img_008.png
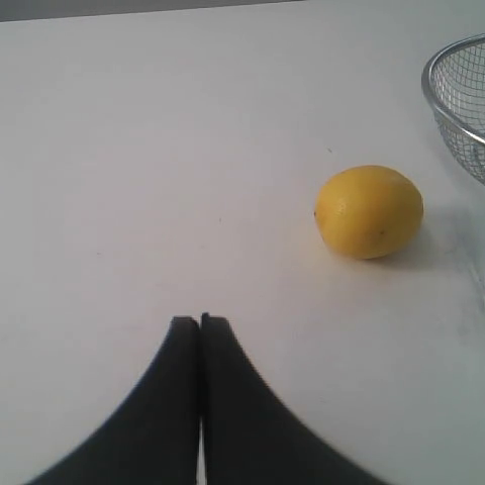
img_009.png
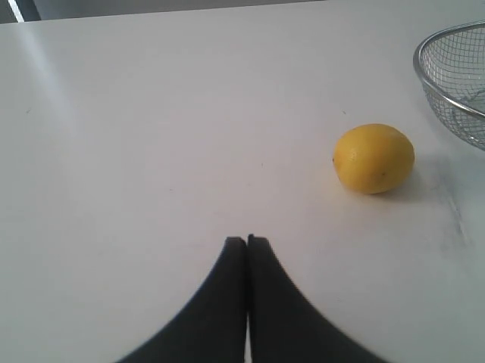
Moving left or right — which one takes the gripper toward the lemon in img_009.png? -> right
